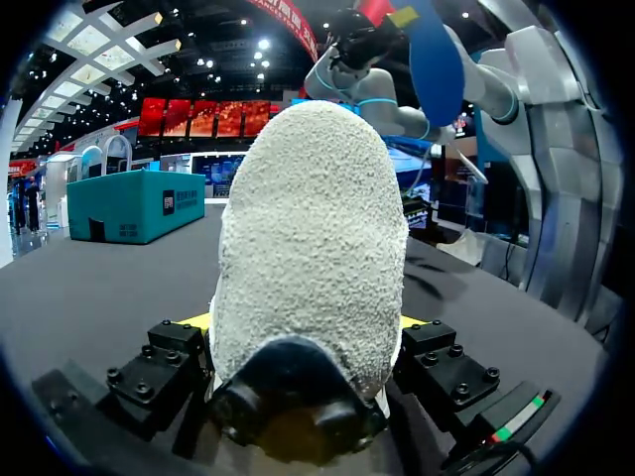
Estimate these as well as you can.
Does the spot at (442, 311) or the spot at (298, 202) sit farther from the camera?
spot at (442, 311)
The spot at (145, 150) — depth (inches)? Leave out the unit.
167.2
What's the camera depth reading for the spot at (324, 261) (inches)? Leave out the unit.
2.3
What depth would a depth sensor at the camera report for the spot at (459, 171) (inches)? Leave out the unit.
150.7
